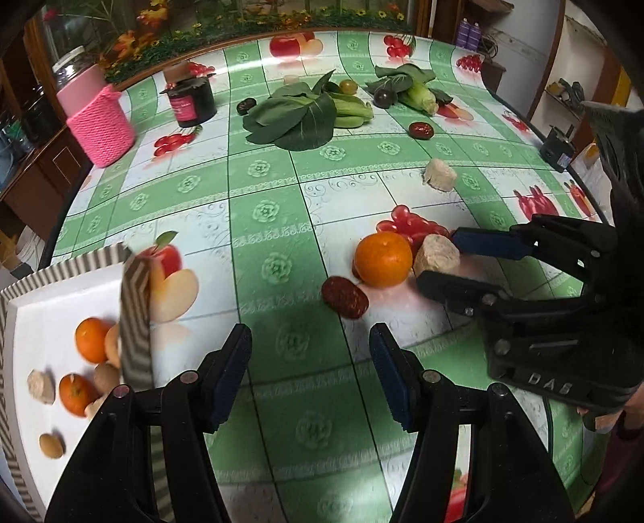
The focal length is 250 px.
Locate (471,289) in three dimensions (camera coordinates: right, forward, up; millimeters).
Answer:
(78, 102, -13)

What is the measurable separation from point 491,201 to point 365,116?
15.3cm

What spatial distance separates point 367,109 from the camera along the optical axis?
218 millimetres

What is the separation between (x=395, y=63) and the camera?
0.331 m

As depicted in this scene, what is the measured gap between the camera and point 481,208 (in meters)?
0.180

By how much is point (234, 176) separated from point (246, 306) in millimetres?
120

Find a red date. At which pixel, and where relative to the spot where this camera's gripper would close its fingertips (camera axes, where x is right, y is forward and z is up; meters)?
[345, 296], offset (0.019, 0.002, 0.017)

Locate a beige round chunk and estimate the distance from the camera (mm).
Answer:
[437, 255], 137 mm

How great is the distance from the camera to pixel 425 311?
14.1 cm

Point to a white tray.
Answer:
[24,322]

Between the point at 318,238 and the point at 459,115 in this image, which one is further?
the point at 459,115

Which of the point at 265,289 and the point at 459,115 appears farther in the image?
the point at 459,115

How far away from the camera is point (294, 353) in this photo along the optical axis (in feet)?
0.436

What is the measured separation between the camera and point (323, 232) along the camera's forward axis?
0.557ft

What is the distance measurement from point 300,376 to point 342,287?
55 mm

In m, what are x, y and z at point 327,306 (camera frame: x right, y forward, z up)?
(0.010, 0.145, -0.025)

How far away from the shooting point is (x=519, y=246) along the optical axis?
0.113 m

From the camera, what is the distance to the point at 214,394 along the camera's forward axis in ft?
0.227

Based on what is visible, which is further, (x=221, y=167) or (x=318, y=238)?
(x=221, y=167)

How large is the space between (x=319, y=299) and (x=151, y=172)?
228 millimetres
